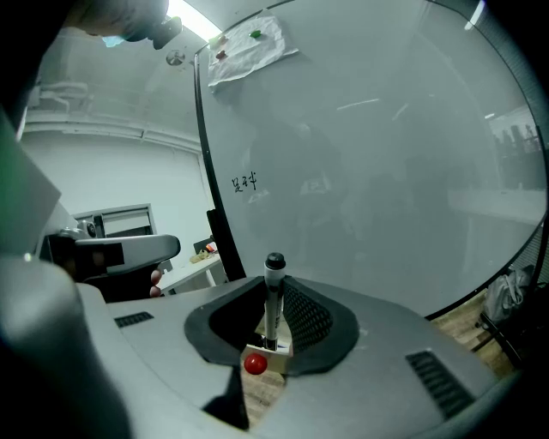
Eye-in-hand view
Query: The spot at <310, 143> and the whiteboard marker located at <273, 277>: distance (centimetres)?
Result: 17.3 cm
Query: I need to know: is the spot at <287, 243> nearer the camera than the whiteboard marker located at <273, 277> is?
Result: no
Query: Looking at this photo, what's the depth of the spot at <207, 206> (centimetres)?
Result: 241.1 cm
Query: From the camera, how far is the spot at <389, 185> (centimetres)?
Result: 13.7 cm
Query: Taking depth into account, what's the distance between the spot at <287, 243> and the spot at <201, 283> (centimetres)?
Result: 213.4 cm
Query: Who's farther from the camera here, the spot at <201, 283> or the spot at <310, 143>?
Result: the spot at <201, 283>
